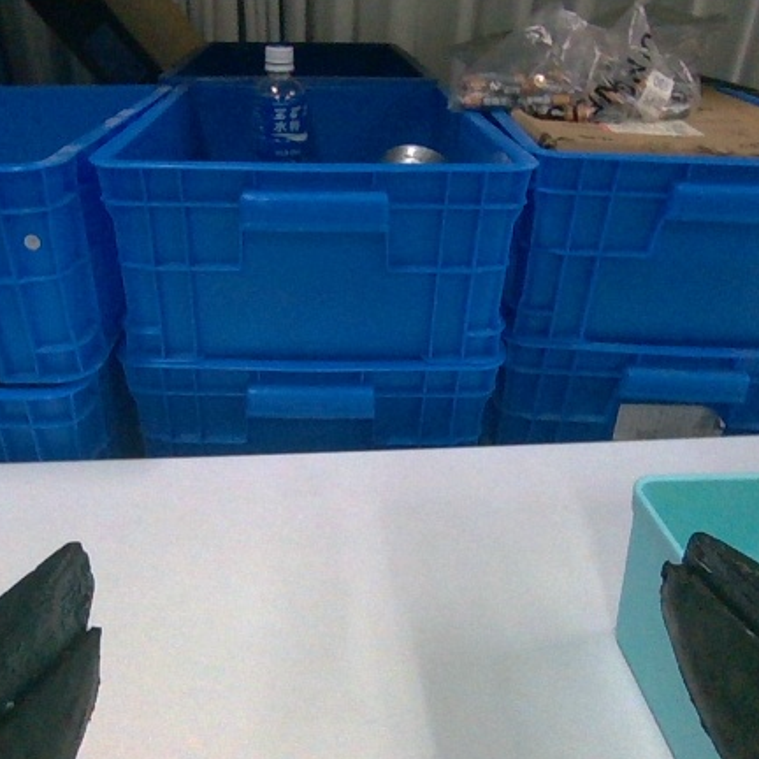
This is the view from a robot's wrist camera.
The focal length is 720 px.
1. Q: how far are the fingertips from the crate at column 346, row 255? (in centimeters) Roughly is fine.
Looks like 44 cm.
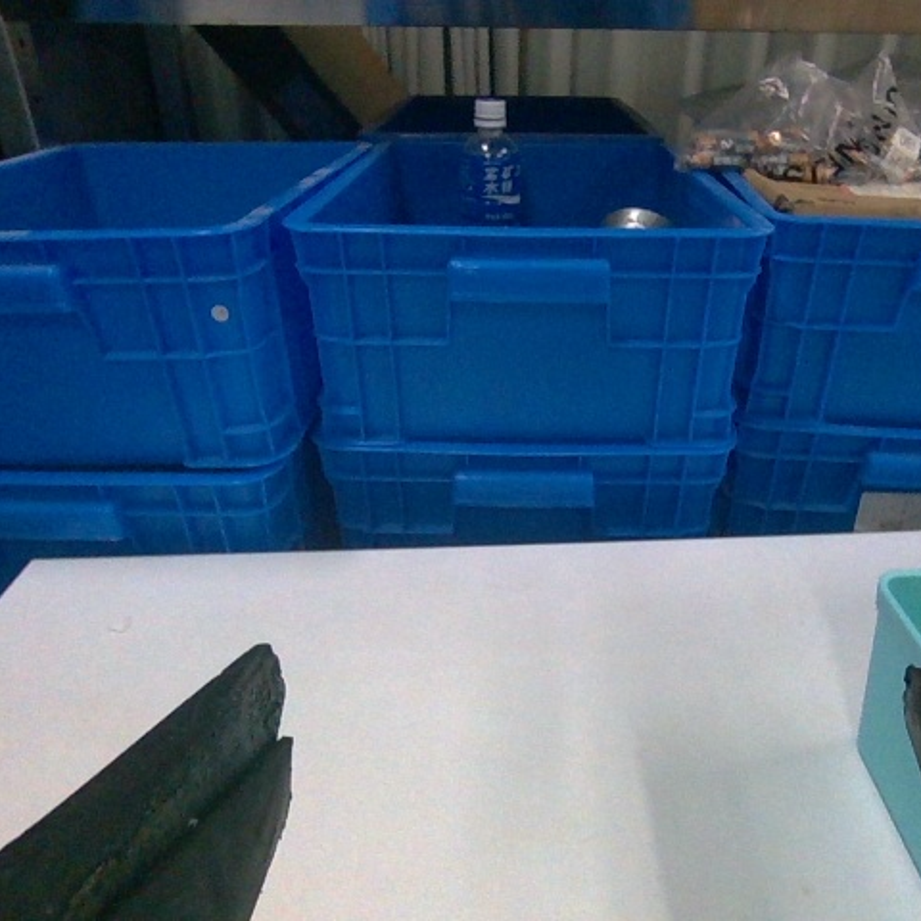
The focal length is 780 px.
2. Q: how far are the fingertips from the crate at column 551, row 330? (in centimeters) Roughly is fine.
Looks like 44 cm.
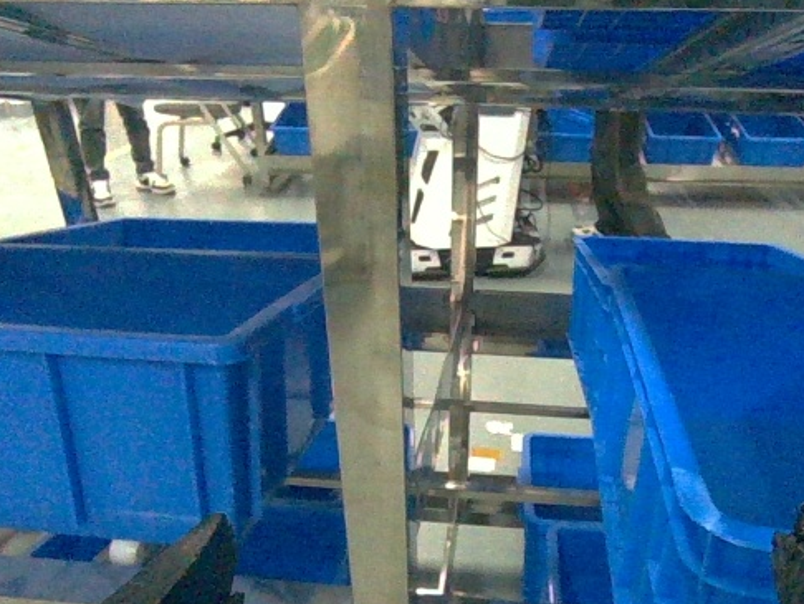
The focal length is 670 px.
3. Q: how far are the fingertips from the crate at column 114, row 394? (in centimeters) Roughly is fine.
Looks like 44 cm.
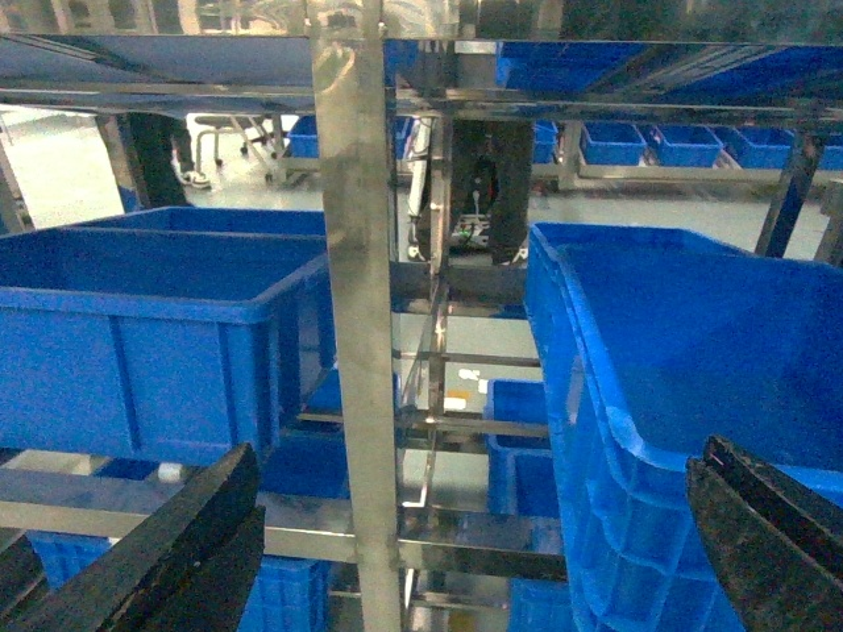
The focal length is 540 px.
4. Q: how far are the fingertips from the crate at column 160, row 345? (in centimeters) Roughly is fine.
Looks like 44 cm.
